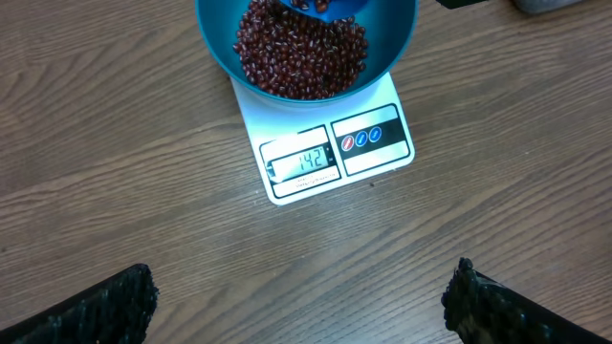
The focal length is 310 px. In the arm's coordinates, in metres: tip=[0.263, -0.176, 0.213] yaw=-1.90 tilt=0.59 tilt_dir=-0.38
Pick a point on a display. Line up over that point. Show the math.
Display: pixel (307, 161)
Spot straight below the gripper: (298, 235)
Offset right in the image ≈ 0.008 m
Offset up in the image ≈ 0.072 m
Image right, in the arm's axes = (cos(yaw), sin(yaw)) = (cos(-1.90), sin(-1.90)) = (-0.323, -0.946)
Image up, in the arm's axes = (-sin(yaw), cos(yaw)) = (0.946, -0.323)
Move = offset right · image right + offset up · image up = 0.008 · (-0.323, -0.946) + 0.072 · (0.946, -0.323) = (0.066, -0.031) m
Goal = tip + move = (0.263, -0.176) + (0.066, -0.031) = (0.329, -0.207) m
Distance to move = √(0.066² + (-0.031)²) = 0.073 m
Lined up to begin with (within 0.02 m)? 0.073 ≥ 0.02, so no
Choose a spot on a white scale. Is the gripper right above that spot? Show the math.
White scale: pixel (326, 144)
Spot straight below the gripper: (298, 235)
Offset right in the image ≈ 0.027 m
Offset up in the image ≈ 0.088 m
Image right, in the arm's axes = (cos(yaw), sin(yaw)) = (cos(-1.90), sin(-1.90)) = (-0.323, -0.946)
Image up, in the arm's axes = (-sin(yaw), cos(yaw)) = (0.946, -0.323)
Move = offset right · image right + offset up · image up = 0.027 · (-0.323, -0.946) + 0.088 · (0.946, -0.323) = (0.075, -0.054) m
Goal = tip + move = (0.263, -0.176) + (0.075, -0.054) = (0.338, -0.230) m
Distance to move = √(0.075² + (-0.054)²) = 0.092 m
Lined up (within 0.02 m)? 0.092 ≥ 0.02, so no
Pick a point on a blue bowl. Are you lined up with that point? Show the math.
Blue bowl: pixel (387, 15)
Spot straight below the gripper: (298, 235)
Offset right in the image ≈ 0.077 m
Offset up in the image ≈ 0.195 m
Image right, in the arm's axes = (cos(yaw), sin(yaw)) = (cos(-1.90), sin(-1.90)) = (-0.323, -0.946)
Image up, in the arm's axes = (-sin(yaw), cos(yaw)) = (0.946, -0.323)
Move = offset right · image right + offset up · image up = 0.077 · (-0.323, -0.946) + 0.195 · (0.946, -0.323) = (0.160, -0.136) m
Goal = tip + move = (0.263, -0.176) + (0.160, -0.136) = (0.423, -0.312) m
Distance to move = √(0.160² + (-0.136)²) = 0.210 m
Lined up (within 0.02 m)? 0.210 ≥ 0.02, so no
